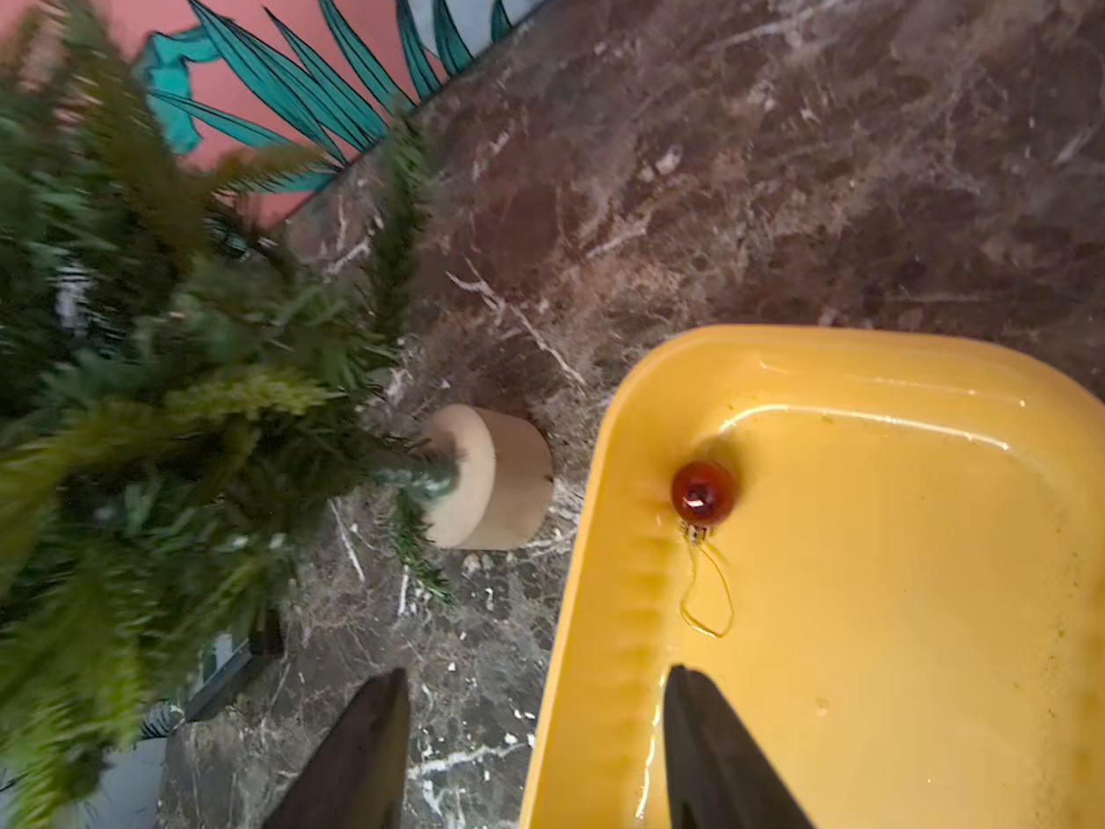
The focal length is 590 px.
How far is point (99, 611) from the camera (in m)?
0.14
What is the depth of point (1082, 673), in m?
0.18
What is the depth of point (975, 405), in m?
0.20
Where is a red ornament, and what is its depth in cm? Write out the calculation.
Location: (701, 490)
Opposite edges: (671, 494), (736, 494)
Apparent span = 736 - 671 = 65 px
True span ≈ 2.7 cm
Depth = focal length × true span / apparent span = 590 × 2.7 / 65 = 24.5 cm
